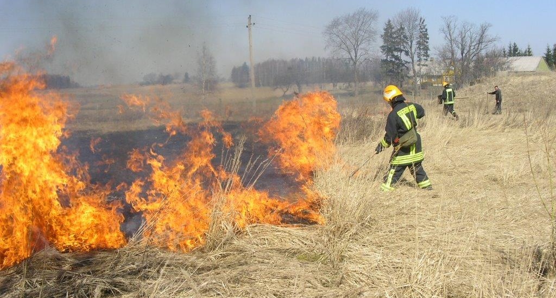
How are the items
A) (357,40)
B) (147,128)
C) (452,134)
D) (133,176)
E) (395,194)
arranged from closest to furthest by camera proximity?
(395,194)
(133,176)
(452,134)
(147,128)
(357,40)

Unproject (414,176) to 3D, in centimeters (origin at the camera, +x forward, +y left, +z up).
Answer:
(559, -192, -38)

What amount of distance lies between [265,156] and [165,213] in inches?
239

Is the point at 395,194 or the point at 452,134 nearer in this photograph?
the point at 395,194

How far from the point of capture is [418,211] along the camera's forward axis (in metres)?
4.58

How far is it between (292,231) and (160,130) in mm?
12768

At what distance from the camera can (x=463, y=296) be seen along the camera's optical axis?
2740 millimetres

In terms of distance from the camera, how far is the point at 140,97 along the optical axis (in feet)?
42.3

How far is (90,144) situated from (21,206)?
897 cm

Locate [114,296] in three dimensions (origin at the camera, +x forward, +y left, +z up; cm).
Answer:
(277, 114, -102)

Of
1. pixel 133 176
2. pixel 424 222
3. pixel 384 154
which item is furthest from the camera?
pixel 133 176

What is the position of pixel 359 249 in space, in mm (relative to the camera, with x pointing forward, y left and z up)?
(3596, -737, -909)

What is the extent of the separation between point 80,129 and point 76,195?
1084 cm

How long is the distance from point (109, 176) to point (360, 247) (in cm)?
623

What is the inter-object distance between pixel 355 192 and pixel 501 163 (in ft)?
13.7

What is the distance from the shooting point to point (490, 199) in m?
5.04

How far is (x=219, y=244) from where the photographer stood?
12.2ft

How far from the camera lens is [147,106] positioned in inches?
675

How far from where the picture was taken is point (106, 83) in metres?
10.8

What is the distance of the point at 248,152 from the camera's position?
10.8 metres

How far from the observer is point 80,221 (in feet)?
13.3

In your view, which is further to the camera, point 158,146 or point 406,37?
point 406,37

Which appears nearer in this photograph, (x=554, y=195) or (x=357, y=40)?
(x=554, y=195)
